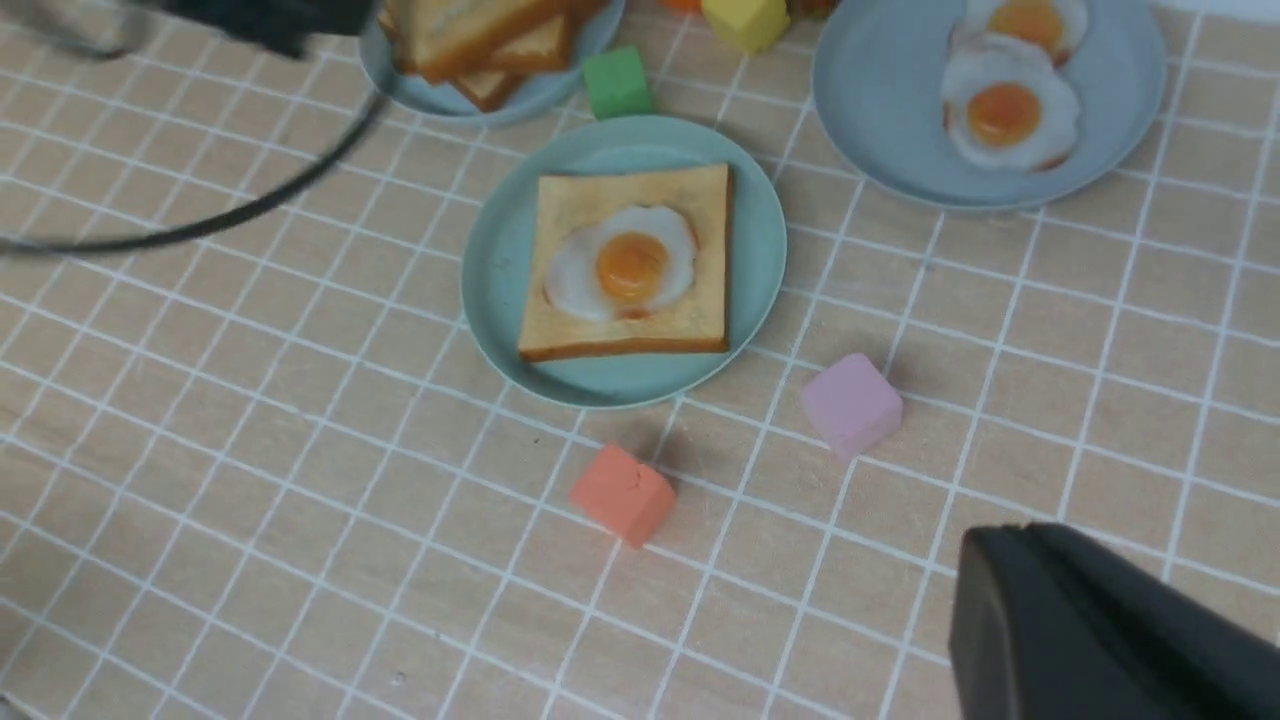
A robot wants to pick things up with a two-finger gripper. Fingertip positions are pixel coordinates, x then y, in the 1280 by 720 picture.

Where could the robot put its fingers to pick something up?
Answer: [[803, 450], [899, 384]]

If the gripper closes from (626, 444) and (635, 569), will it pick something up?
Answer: Yes

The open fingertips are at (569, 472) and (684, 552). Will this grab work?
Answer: Yes

